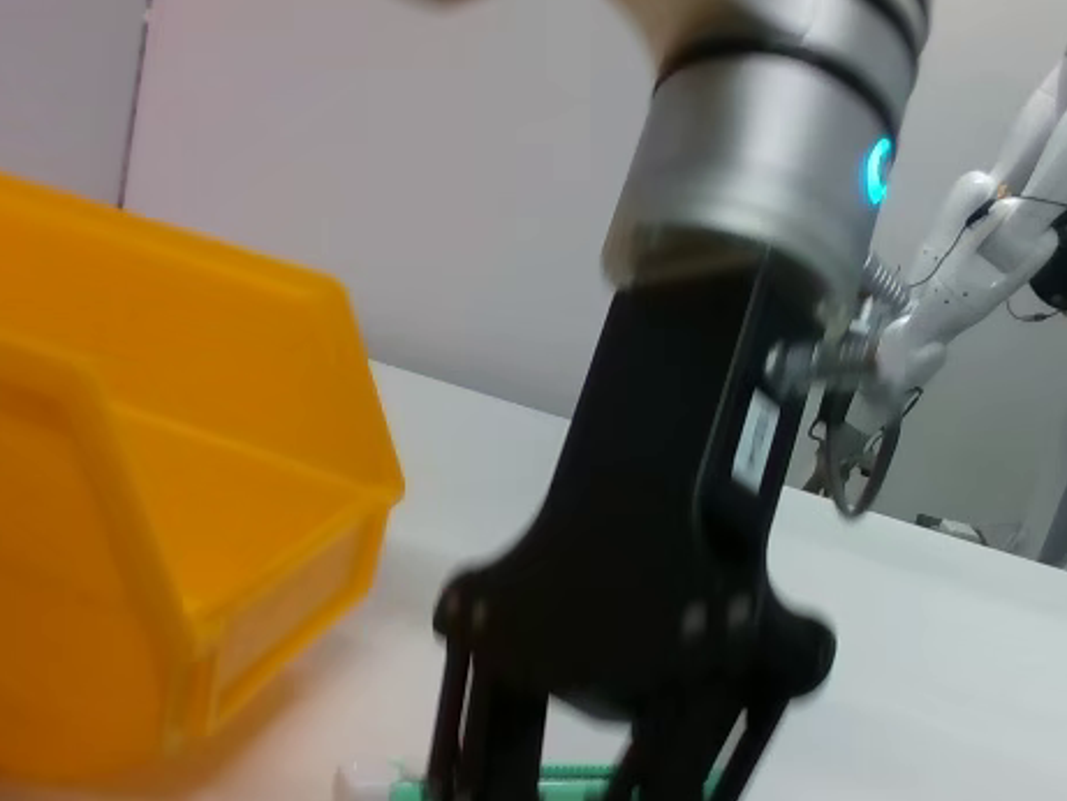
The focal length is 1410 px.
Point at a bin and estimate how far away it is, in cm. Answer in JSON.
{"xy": [107, 478], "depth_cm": 32.2}
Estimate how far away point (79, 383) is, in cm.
31.3
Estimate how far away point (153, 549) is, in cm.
32.7
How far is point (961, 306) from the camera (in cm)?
189.8
